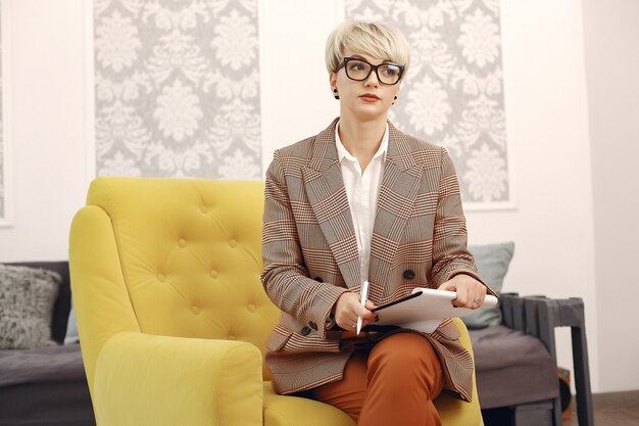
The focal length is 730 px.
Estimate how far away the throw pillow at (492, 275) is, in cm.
315.4
